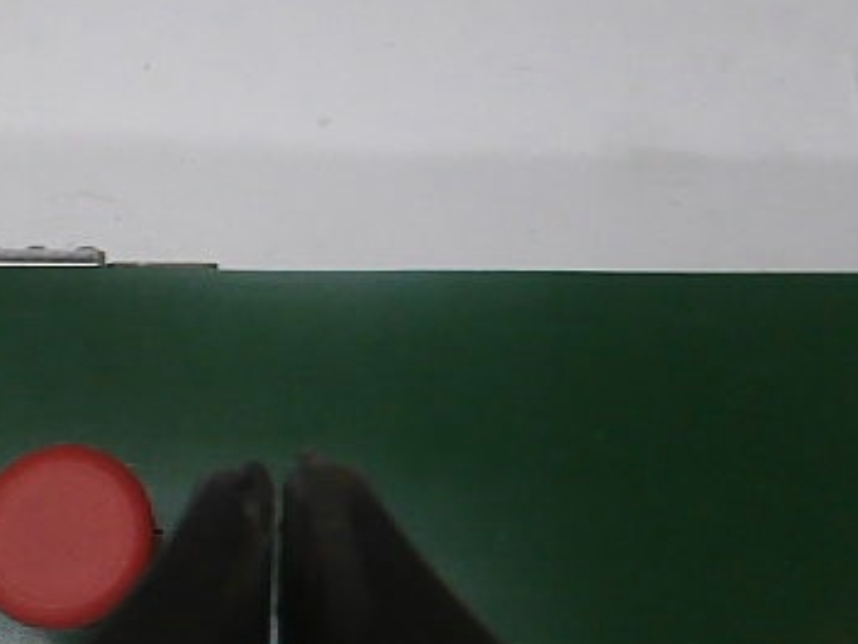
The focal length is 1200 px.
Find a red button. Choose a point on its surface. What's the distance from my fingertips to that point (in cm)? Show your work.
Where the fingertips would meet: pixel (275, 619), depth ~ 11.6 cm
Red button: pixel (64, 520), depth ~ 26.4 cm
Ahead = object depth - fingertip depth = 26.4 - 11.6 = 14.8 cm
Right of the fingertips ~ -4.7 cm
Down from the fingertips ~ 2.0 cm
Total distance = sqrt(ahead**2 + right**2 + down**2) = sqrt(14.8**2 + (-4.7)**2 + 2.0**2) = 15.7 cm
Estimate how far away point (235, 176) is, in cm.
44.1
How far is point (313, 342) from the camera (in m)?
0.349
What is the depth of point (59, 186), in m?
0.432
